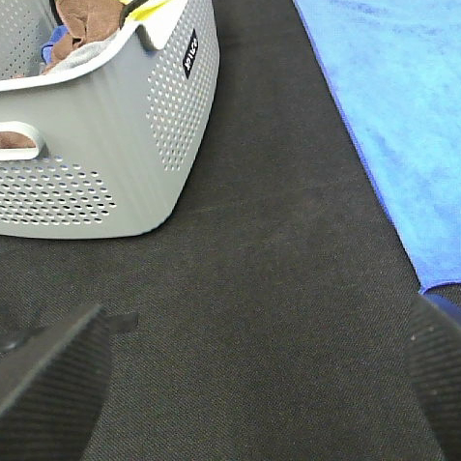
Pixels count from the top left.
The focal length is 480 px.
Operator: L/R offset to the grey perforated plastic basket located at <83, 142> from the tips?
Robot: left by 0.121 meters
Operator: How far must the end effector move forward until its tips are level with the grey perforated plastic basket located at <83, 142>?
Robot: ~0.243 meters
